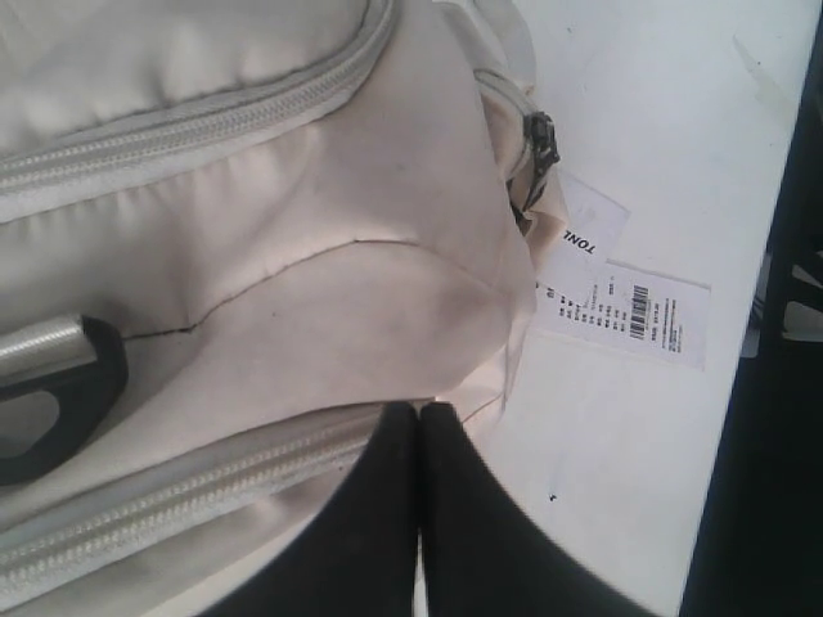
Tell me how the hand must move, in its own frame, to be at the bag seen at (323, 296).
Left by 2.0 centimeters, then up by 2.2 centimeters, then forward by 2.2 centimeters.
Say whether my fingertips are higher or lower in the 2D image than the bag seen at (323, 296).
Lower.
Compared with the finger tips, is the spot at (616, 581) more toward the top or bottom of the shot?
Bottom.
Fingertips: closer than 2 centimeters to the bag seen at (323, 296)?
No.
